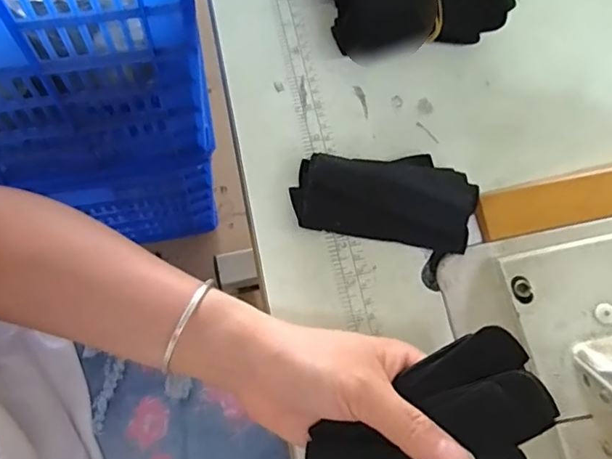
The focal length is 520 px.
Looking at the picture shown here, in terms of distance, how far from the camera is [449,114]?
402mm

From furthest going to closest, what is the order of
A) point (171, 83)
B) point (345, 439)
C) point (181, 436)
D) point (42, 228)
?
point (171, 83)
point (181, 436)
point (42, 228)
point (345, 439)

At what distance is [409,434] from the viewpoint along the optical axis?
0.868ft

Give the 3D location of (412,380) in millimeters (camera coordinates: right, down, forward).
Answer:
(55, 79, 283)

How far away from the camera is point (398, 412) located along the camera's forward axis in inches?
10.50

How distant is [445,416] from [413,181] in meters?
0.160

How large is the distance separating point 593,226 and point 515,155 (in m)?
0.071

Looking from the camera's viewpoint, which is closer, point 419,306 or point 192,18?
point 419,306

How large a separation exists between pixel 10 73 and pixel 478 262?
0.471m

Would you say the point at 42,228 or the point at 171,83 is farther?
the point at 171,83

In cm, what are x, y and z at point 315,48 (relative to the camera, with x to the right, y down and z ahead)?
(0.7, -14.3, 40.5)

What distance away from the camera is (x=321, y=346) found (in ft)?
0.943

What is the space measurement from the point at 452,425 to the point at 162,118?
519 millimetres

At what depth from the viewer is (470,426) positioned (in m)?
0.268

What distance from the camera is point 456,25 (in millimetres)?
407

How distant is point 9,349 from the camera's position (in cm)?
37.6

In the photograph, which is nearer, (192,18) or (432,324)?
(432,324)

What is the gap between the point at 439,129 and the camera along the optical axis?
397 millimetres

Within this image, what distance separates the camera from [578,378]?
334 millimetres

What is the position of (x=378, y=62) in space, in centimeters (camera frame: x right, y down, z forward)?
(5.5, -12.9, 40.2)

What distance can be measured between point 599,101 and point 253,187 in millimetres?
280

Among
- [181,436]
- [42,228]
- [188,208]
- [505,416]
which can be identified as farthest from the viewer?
[188,208]

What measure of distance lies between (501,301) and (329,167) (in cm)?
14.2
